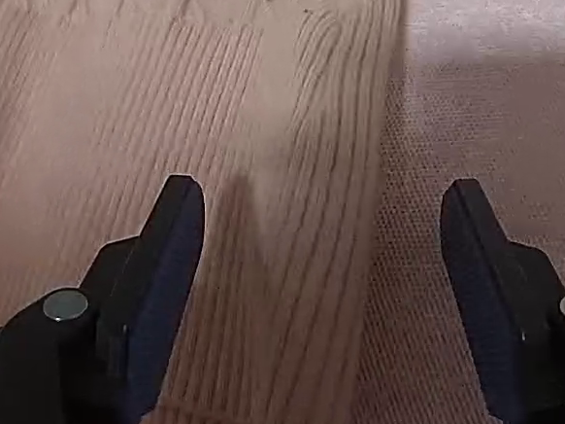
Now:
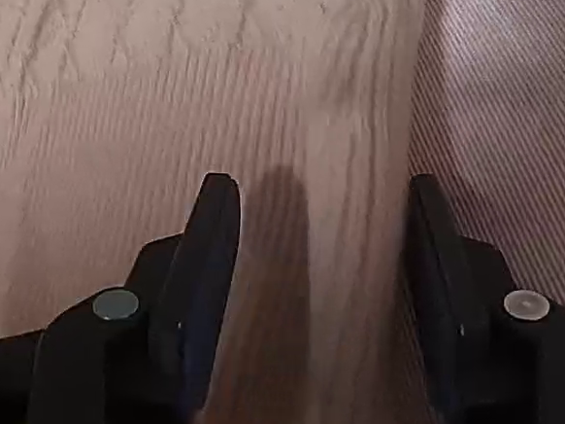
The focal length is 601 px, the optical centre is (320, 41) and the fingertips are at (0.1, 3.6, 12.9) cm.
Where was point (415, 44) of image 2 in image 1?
[386, 53]
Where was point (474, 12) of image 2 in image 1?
[441, 24]
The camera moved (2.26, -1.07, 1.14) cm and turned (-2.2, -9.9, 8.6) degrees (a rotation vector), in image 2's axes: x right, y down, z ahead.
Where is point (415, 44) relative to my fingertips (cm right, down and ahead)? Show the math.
Match in image 1: (386, 53)
Lens distortion: small
With the camera's turn undone = (386, 53) rotated by (2.2, 9.9, -8.6) degrees = (493, 12)
Shift in x = 493 - 415 = 78 px
Pixels from centre = 493 - 320 = 173 px
Depth = (focal length · move right - pixels from centre · move ahead) / shift = (601 · 2.26 - 173 · 1.14) / 78 = (1358.26 - 197.22) / 78 = 1161.04 / 78 = 14.9 cm
Right of the camera = (x - centre x) · depth / focal length = (415 - 320) · 14.9 / 601 = 2.4 cm
Down from the camera = (y - centre y) · depth / focal length = (44 - 41) · 14.9 / 601 = 0.1 cm
From the fingertips = (right, down, depth) - fingertips = (2.4, 0.1, 14.9) - (0.1, 3.6, 12.9) = (2.3, -3.5, 2.0) cm
Is that point where the fingertips would close? no
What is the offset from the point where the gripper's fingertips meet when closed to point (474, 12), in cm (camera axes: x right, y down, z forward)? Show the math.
Match in image 1: (441, 24)
Lens distortion: small
With the camera's turn undone = (441, 24) rotated by (2.2, 9.9, -8.6) degrees = (548, -28)
Shift in x = 548 - 474 = 74 px
Pixels from centre = 548 - 320 = 228 px
Depth = (focal length · move right - pixels from centre · move ahead) / shift = (601 · 2.26 - 228 · 1.14) / 74 = (1358.26 - 259.92) / 74 = 1098.34 / 74 = 14.8 cm
Right of the camera = (x - centre x) · depth / focal length = (474 - 320) · 14.8 / 601 = 3.8 cm
Down from the camera = (y - centre y) · depth / focal length = (12 - 41) · 14.8 / 601 = -0.7 cm
From the fingertips = (right, down, depth) - fingertips = (3.8, -0.7, 14.8) - (0.1, 3.6, 12.9) = (3.7, -4.3, 1.9) cm
Is that point where the fingertips would close? no
